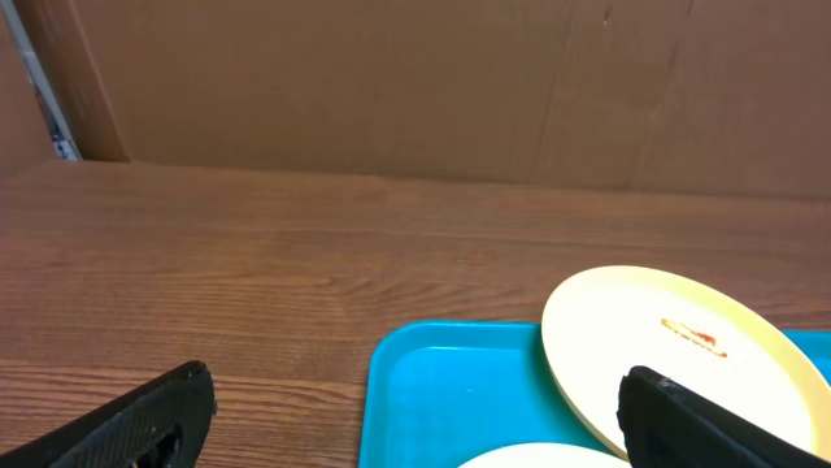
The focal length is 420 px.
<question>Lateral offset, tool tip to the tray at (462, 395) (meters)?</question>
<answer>Laterally, the tray at (462, 395) lies away from the gripper tips by 0.032 meters to the right.</answer>
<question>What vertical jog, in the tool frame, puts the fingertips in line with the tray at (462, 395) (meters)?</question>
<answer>For the arm to point straight at the tray at (462, 395), its up/down shift in gripper coordinates is 0.157 meters down.</answer>
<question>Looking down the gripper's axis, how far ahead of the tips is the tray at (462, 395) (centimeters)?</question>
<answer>Only counting the approach direction, the tray at (462, 395) is forward of the fingertip plane by 14.3 centimeters.</answer>
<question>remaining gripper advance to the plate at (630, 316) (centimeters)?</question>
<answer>The forward offset of the plate at (630, 316) from the gripper's fingertips along the tool axis is 20.9 centimeters.</answer>
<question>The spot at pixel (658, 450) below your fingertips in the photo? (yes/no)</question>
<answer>Yes.</answer>
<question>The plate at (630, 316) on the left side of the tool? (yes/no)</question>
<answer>no</answer>
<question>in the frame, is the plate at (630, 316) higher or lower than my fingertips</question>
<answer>The plate at (630, 316) is higher in the frame.</answer>
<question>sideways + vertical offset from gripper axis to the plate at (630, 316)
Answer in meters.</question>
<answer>The in-plane displacement from the gripper axis to the plate at (630, 316) amounts to 0.175 meters to the right and 0.139 meters down.</answer>
